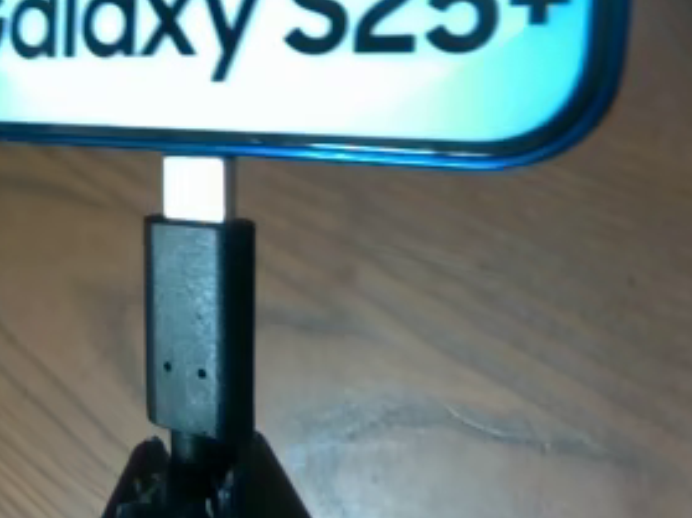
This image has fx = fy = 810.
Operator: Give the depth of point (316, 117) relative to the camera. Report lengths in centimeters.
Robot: 7.4 cm
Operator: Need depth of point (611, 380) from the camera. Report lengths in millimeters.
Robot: 249 mm
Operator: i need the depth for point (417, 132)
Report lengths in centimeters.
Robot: 7.2 cm
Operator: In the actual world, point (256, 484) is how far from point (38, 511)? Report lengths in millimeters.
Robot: 273 mm
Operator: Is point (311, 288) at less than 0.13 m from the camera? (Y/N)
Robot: N
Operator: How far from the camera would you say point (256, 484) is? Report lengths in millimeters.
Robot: 81 mm
